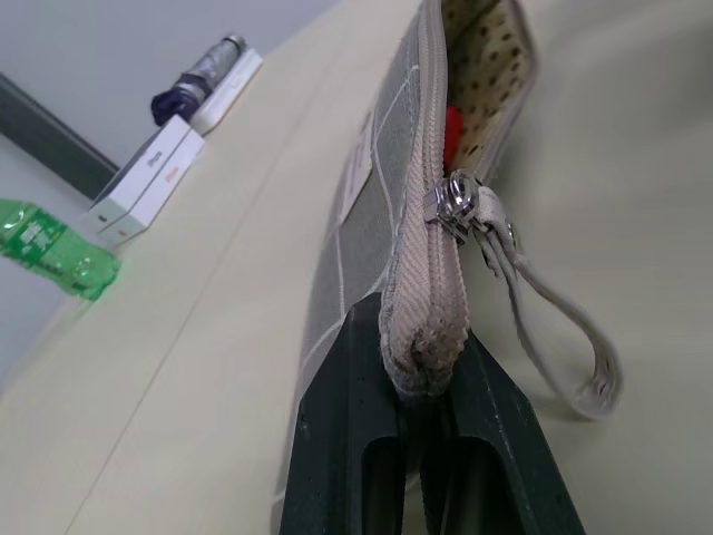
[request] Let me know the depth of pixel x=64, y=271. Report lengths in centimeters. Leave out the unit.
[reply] 43.8
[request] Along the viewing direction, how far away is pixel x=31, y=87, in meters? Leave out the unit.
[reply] 0.791
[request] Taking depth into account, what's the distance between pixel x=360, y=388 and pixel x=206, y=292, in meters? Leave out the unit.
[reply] 0.259
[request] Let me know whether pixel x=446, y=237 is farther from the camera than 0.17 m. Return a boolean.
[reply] false
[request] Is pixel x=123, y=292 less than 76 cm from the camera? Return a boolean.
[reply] true
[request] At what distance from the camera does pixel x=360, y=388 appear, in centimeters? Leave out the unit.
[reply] 6.4
